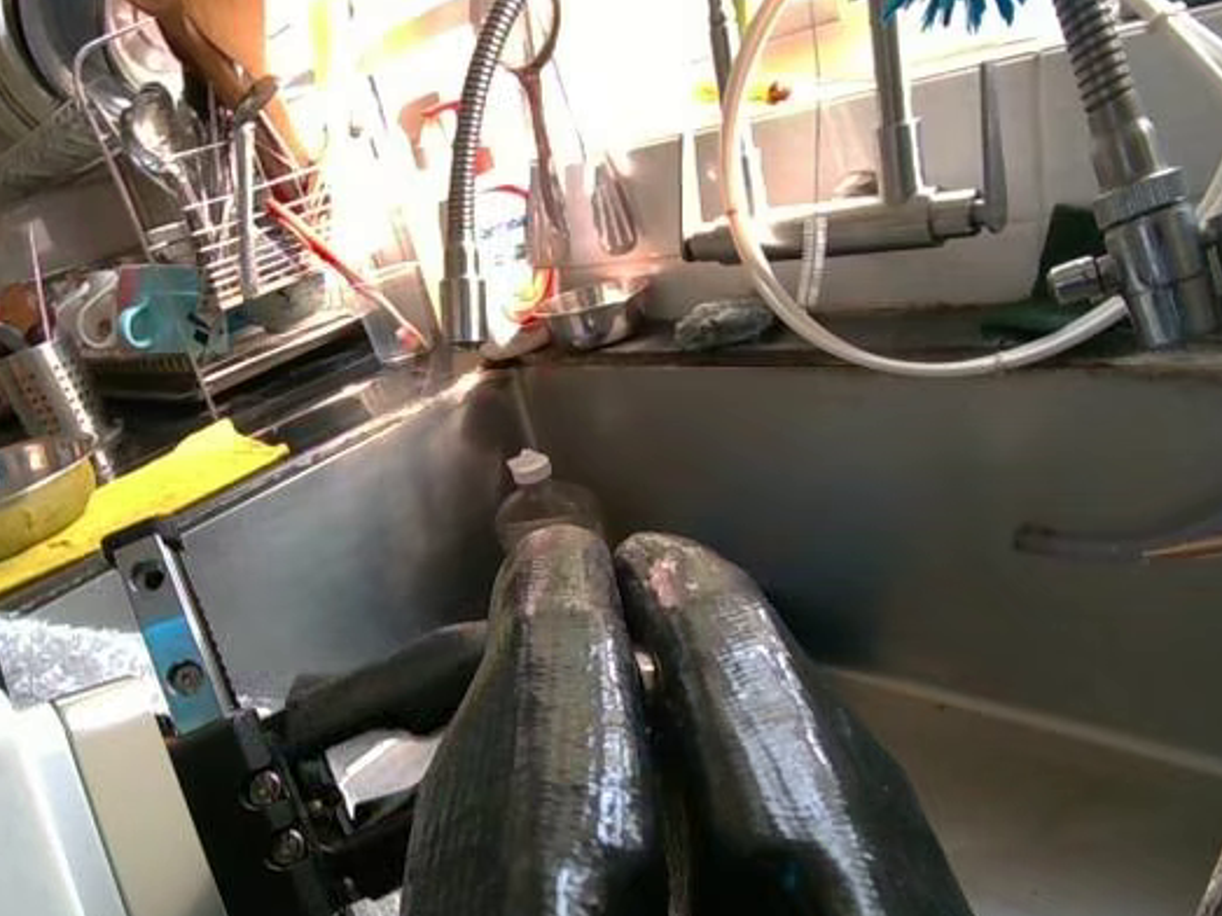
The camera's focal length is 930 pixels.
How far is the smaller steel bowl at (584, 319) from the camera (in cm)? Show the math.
Actual span ≈ 6.9 cm
Endpoints: (549, 329), (641, 304)
Span in pixels = √((641 - 549)² + (329 - 304)²) = 95 px
Depth = focal length · actual span / span in pixels = 930 · 6.9 / 95 = 67.5 cm
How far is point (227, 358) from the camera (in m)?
0.834
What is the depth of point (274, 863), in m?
0.140
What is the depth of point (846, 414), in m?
0.524
